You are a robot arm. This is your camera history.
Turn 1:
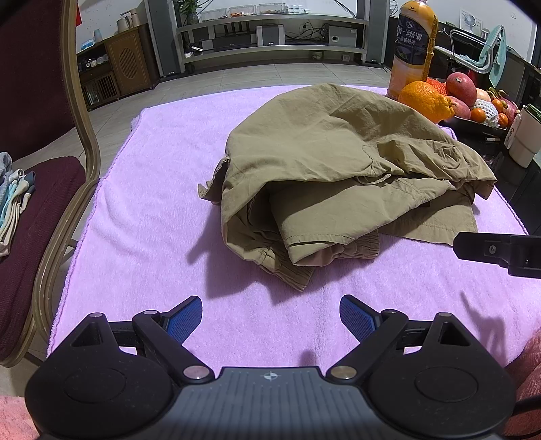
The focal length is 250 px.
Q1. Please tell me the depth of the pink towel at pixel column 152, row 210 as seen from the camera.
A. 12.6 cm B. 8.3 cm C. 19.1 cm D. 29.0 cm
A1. D. 29.0 cm

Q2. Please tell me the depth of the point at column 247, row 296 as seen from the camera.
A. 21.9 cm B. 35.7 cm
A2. A. 21.9 cm

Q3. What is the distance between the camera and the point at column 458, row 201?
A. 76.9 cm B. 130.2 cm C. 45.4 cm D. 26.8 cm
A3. D. 26.8 cm

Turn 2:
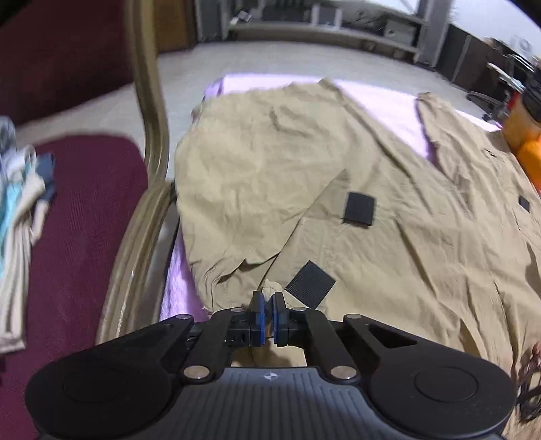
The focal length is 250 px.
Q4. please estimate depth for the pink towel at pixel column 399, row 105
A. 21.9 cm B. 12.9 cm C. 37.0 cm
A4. C. 37.0 cm

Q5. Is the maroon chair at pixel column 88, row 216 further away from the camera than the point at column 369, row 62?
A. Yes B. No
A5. B. No

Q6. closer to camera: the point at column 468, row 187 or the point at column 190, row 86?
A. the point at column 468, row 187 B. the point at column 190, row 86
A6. A. the point at column 468, row 187

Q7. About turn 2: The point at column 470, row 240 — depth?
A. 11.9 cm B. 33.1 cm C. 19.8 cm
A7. C. 19.8 cm

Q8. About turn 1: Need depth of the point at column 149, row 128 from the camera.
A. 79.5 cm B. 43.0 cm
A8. B. 43.0 cm

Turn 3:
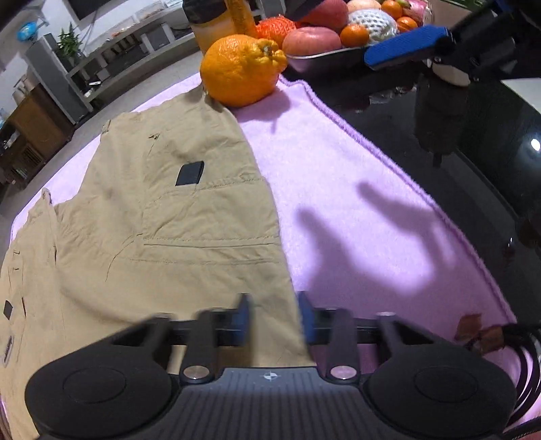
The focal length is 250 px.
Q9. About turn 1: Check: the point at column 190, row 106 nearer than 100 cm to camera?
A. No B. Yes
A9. B. Yes

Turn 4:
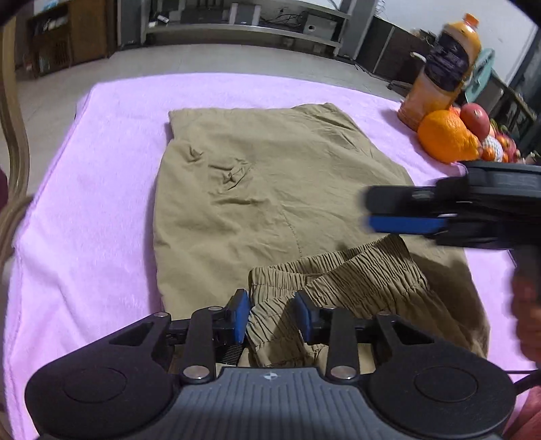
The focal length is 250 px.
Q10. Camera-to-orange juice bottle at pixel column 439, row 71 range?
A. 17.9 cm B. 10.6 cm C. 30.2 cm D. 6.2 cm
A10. C. 30.2 cm

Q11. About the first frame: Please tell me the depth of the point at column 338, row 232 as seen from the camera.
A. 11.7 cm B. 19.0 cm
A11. B. 19.0 cm

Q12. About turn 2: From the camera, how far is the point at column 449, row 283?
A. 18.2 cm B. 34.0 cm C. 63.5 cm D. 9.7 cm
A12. A. 18.2 cm

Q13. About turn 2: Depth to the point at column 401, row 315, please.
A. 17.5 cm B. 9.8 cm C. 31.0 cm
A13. A. 17.5 cm

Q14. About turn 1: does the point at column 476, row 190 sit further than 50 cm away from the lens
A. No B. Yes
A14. A. No

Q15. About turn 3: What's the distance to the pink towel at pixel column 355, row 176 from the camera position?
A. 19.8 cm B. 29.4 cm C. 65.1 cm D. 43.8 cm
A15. A. 19.8 cm

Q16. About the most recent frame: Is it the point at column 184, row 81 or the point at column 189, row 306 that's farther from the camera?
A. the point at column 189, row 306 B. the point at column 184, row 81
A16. B. the point at column 184, row 81

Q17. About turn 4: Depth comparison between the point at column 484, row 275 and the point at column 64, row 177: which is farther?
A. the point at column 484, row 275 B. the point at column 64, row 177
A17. A. the point at column 484, row 275

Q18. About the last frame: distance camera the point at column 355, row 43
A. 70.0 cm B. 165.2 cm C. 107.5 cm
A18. B. 165.2 cm

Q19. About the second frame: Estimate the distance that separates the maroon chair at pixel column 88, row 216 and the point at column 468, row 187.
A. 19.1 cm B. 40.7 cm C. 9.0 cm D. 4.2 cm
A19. B. 40.7 cm

